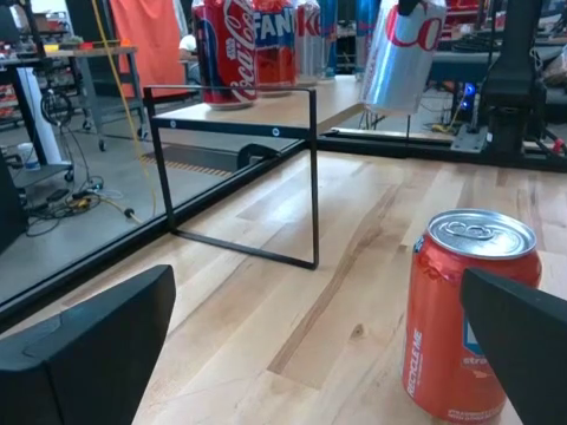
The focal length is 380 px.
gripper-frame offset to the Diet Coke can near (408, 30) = right 10.7 centimeters; up 9.9 centimeters; forward 30.8 centimeters
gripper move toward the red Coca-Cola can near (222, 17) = left 7.5 centimeters; up 11.5 centimeters; forward 33.9 centimeters
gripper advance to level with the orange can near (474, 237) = 8.8 centimeters
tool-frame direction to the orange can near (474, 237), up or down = down
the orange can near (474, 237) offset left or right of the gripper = right 8.9 centimeters
